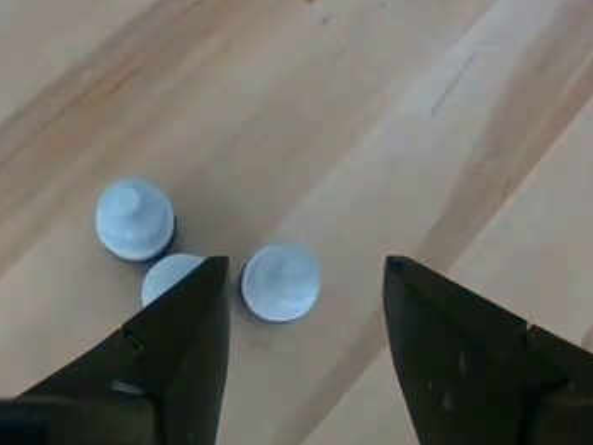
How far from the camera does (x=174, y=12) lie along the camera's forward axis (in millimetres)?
172

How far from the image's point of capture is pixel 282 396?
15.3 cm

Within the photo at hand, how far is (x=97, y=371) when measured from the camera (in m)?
0.064

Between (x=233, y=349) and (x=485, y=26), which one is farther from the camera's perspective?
(x=485, y=26)

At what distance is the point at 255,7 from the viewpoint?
0.178 m

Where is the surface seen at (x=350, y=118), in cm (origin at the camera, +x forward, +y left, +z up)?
(17.5, -1.7, 3.3)

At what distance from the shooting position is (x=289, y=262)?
0.121 metres

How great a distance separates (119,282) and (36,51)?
76 millimetres

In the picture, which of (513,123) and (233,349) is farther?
(513,123)

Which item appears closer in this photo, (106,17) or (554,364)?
(554,364)

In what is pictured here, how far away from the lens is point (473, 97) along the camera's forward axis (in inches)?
7.27

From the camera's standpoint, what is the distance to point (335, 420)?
0.154 metres

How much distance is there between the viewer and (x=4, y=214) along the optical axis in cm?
15.0

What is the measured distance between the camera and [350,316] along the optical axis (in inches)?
6.36

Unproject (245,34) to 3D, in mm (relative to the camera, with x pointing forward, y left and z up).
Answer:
(175, 17, 60)

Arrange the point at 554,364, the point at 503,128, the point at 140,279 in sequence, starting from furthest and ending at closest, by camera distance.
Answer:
the point at 503,128 → the point at 140,279 → the point at 554,364

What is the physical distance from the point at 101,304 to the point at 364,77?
0.107 meters

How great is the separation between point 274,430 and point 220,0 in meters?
0.132

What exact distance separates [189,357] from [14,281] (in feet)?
0.325

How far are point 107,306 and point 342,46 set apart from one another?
10.9 cm

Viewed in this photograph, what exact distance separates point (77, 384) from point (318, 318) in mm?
104

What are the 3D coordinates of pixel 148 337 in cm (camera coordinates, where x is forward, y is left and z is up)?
(7.2, 1.9, -1.5)

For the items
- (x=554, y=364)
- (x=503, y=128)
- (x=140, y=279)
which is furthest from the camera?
(x=503, y=128)
